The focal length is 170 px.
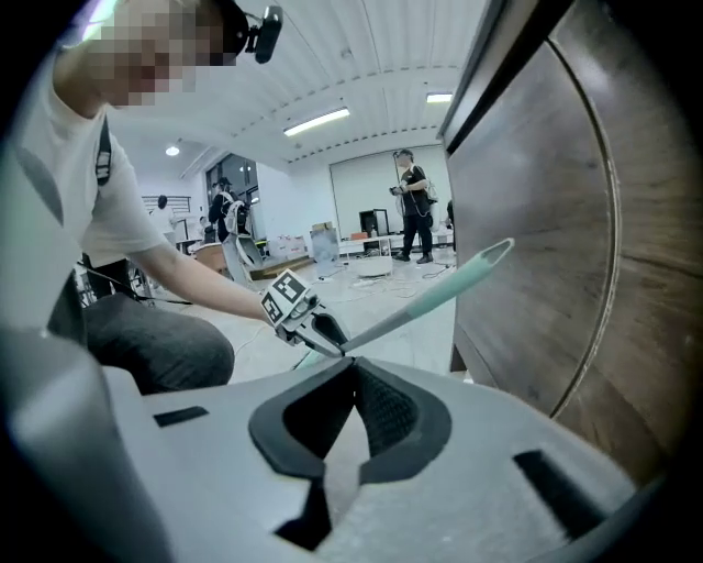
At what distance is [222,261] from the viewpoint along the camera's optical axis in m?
2.057

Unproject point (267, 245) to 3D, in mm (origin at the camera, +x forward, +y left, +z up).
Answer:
(4875, 2729, 925)

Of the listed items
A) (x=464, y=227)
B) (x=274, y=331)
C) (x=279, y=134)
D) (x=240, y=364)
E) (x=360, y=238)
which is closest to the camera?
(x=464, y=227)

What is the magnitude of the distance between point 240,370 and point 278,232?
16.008ft

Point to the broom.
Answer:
(428, 300)

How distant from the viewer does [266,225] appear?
4841 millimetres

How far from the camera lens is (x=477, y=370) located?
0.305 metres

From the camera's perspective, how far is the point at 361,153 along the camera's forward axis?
3.705m

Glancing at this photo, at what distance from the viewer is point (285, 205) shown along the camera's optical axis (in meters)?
4.541

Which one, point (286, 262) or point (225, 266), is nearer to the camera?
point (225, 266)

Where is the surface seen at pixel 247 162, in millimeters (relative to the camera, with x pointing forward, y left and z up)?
(4801, 3893, 4135)

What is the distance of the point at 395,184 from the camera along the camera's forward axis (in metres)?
3.854

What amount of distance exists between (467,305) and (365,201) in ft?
14.029

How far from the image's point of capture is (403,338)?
0.739 meters

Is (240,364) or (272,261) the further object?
(272,261)

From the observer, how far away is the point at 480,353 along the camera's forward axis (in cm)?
30.2

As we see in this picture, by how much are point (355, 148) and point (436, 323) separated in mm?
4560

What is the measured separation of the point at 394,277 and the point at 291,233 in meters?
3.949
